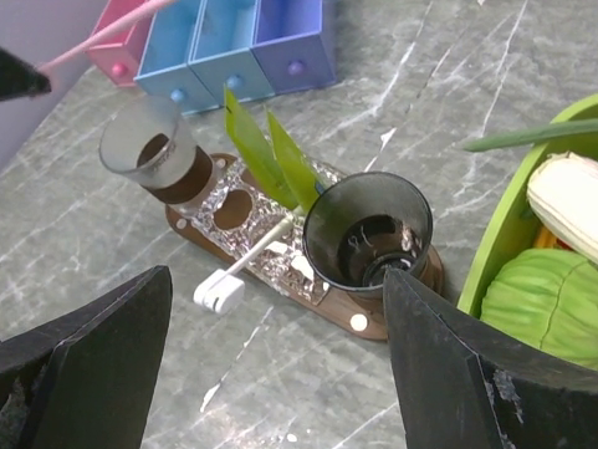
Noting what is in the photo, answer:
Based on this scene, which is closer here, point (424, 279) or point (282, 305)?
point (424, 279)

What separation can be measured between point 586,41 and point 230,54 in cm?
35.1

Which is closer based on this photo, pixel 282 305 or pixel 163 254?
pixel 282 305

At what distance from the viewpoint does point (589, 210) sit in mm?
303

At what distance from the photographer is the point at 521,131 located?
1.124ft

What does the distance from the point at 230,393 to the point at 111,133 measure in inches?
10.16

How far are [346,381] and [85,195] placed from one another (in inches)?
16.24

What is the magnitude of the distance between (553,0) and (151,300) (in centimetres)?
53.7

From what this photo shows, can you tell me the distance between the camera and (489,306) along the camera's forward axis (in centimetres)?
31.1

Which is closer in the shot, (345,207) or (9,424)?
(9,424)

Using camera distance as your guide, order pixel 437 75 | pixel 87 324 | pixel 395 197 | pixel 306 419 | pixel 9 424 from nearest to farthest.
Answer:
1. pixel 9 424
2. pixel 87 324
3. pixel 395 197
4. pixel 306 419
5. pixel 437 75

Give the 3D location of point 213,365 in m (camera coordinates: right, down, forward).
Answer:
(-0.080, 0.130, 0.453)

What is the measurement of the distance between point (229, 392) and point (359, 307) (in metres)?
0.143

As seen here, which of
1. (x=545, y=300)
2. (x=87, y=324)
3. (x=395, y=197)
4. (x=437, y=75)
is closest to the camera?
(x=87, y=324)

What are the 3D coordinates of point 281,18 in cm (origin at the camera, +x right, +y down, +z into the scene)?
(-2.2, -25.8, 60.6)

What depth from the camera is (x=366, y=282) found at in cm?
36.9

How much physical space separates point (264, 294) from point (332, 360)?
93mm

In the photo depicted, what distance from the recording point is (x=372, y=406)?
390 mm

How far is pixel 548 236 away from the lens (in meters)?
0.368

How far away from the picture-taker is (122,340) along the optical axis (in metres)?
0.108

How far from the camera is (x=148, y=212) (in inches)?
22.29

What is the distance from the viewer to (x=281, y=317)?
0.450 metres

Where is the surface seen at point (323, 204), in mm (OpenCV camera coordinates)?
(17, -13, 329)
